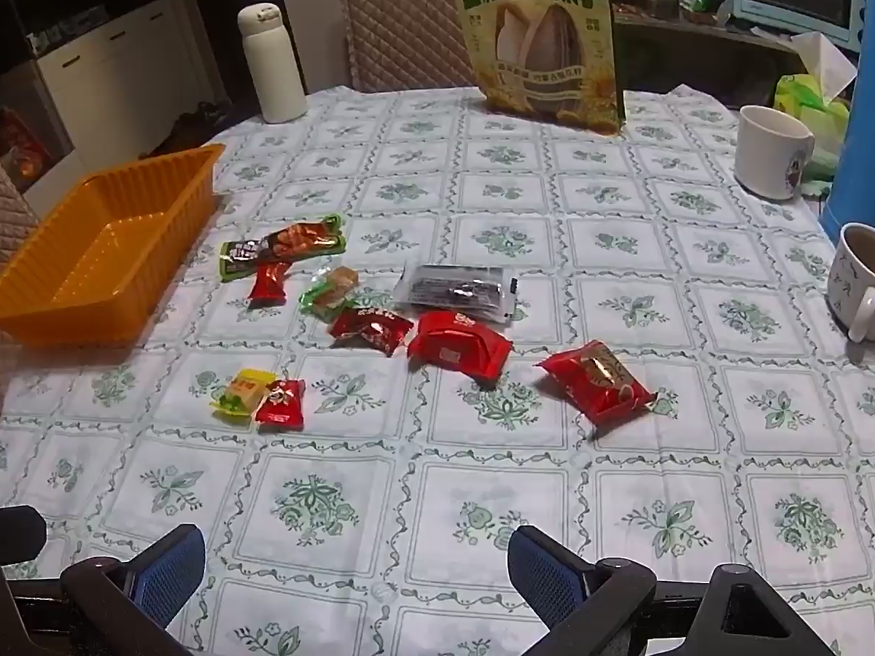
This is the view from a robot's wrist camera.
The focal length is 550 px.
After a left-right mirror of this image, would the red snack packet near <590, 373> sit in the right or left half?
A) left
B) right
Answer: A)
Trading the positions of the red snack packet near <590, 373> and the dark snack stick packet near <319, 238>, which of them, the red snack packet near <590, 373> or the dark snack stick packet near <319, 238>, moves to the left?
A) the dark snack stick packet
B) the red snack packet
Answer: B)
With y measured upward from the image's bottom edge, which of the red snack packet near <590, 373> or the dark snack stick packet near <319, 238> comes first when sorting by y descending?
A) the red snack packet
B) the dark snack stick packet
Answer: B)
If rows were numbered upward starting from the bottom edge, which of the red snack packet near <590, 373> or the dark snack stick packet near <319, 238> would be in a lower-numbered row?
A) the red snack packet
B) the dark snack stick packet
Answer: A)
